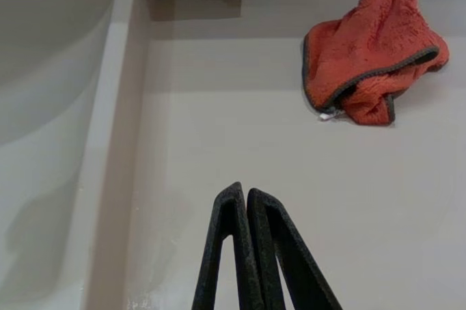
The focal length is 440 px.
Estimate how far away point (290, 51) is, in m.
0.393
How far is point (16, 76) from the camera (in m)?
0.421
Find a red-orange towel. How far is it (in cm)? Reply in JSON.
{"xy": [374, 49], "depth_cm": 34.0}
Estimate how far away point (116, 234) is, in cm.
25.7
